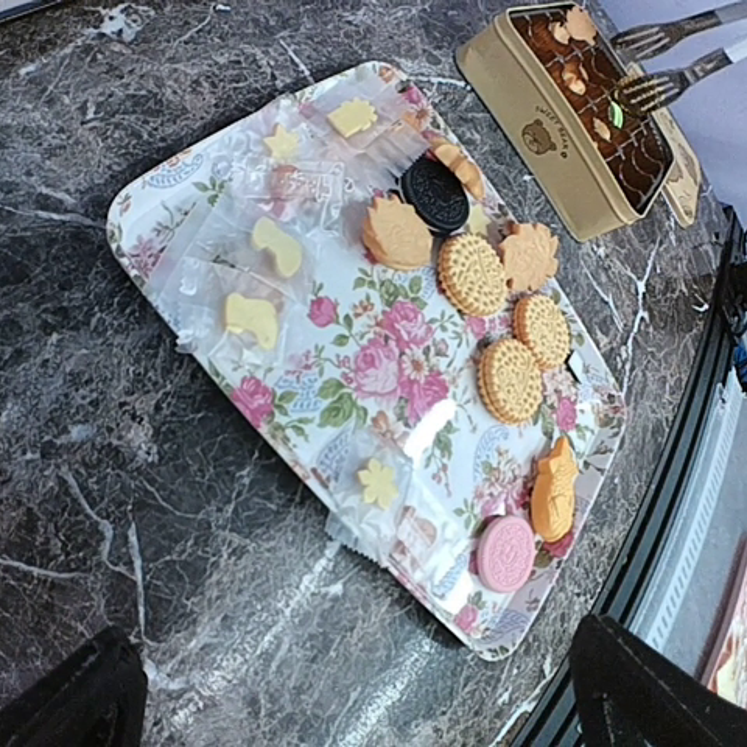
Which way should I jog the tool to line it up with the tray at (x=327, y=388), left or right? Left.
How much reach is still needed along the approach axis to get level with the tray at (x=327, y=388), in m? 0.154 m.
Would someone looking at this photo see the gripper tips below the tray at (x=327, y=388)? Yes.
